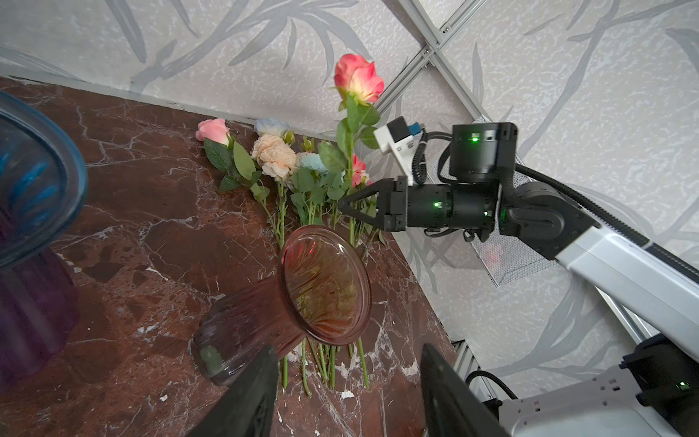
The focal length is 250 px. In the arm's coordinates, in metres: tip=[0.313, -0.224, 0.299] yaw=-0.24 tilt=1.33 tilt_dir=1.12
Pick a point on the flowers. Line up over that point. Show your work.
Flowers: at (273, 157)
Spot straight below the gripper: (162, 431)
Error right in the picture ≈ -0.005 m (measured parallel to the ground, though from here the point appears right of the landing spot)
Error up in the picture ≈ 0.381 m
Picture right, in the arm's axes = (cos(yaw), sin(yaw)) = (cos(-0.24), sin(-0.24)) = (0.971, -0.238)
Picture up, in the arm's axes = (-sin(yaw), cos(yaw)) = (0.238, 0.971)
Move = error right × picture right + error up × picture up = -0.005 × (0.971, -0.238) + 0.381 × (0.238, 0.971) = (0.086, 0.371) m
Goal = tip + move = (0.313, -0.224) + (0.086, 0.371) = (0.399, 0.147) m
Distance to move = √(0.086² + 0.371²) = 0.381 m
Lined up already (within 0.02 m)? 0.381 ≥ 0.02, so no
